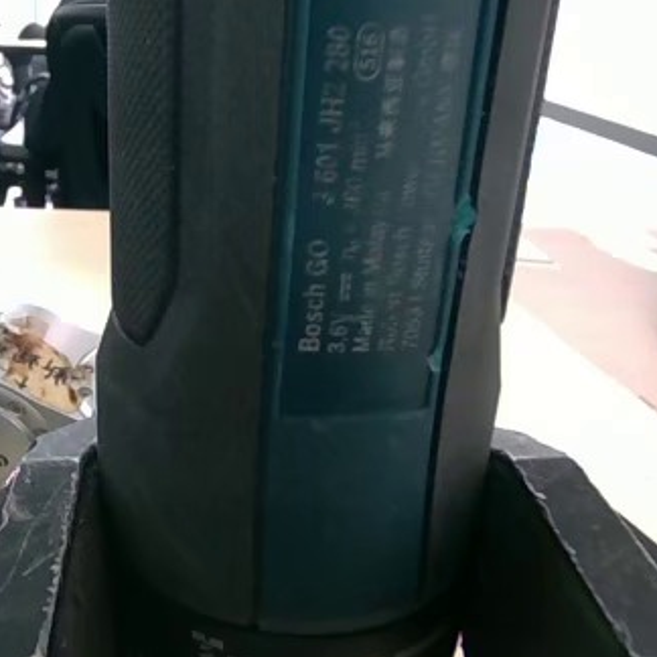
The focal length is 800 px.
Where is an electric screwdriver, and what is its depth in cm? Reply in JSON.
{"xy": [333, 31], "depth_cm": 5.5}
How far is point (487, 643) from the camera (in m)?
0.08
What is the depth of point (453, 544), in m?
0.07
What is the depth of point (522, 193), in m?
0.06
